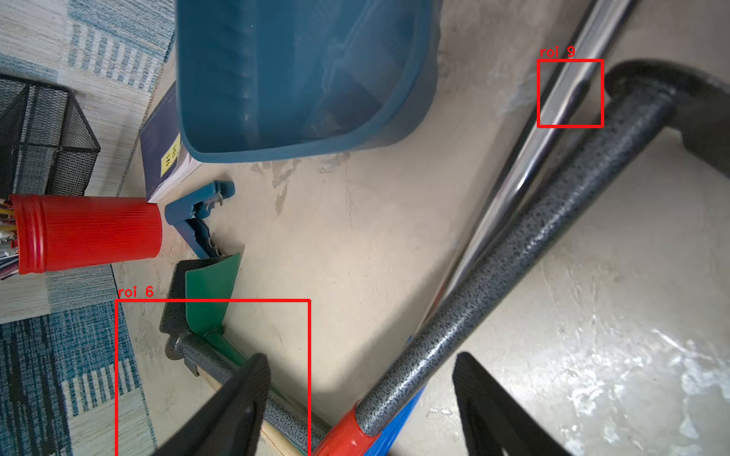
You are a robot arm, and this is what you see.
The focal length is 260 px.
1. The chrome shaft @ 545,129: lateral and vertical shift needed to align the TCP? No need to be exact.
105mm right; 68mm up.
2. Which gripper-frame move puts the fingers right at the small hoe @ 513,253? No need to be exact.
78mm right; 16mm up; 51mm forward.
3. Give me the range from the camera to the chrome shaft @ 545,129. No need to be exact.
147mm.
